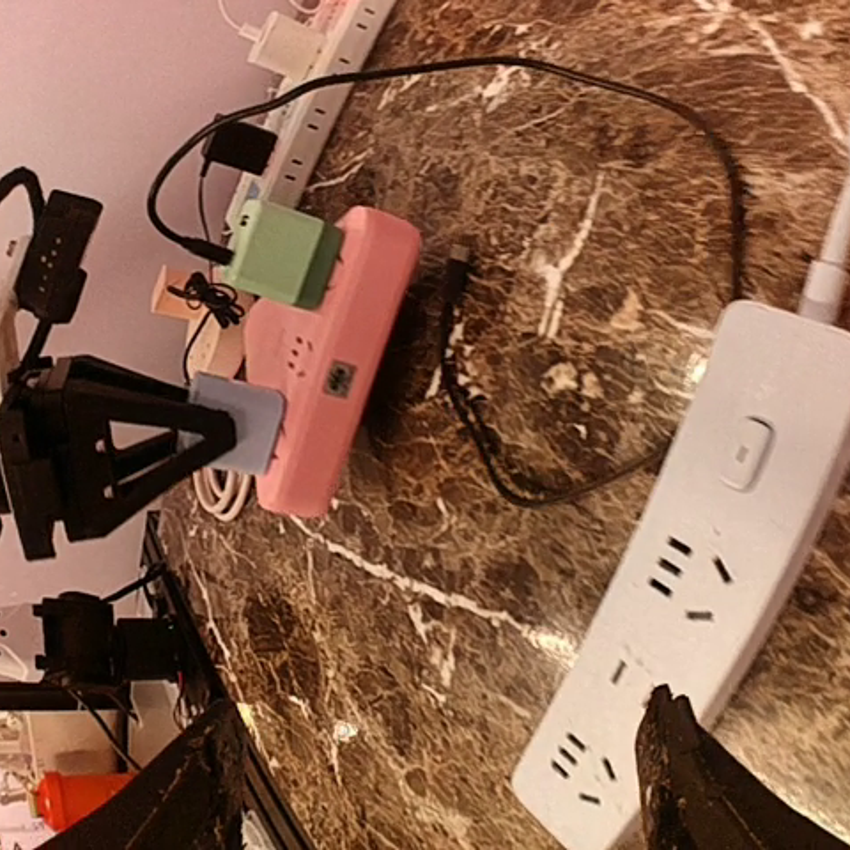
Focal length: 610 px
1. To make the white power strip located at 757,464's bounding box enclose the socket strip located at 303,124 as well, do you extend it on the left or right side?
left
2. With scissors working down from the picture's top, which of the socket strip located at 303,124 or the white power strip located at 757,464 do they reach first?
the socket strip
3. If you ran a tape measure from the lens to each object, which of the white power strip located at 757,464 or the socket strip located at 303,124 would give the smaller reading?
the white power strip
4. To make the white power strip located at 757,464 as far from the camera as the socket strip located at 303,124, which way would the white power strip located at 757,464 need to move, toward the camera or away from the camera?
away from the camera
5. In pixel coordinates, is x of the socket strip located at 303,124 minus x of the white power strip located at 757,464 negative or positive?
negative
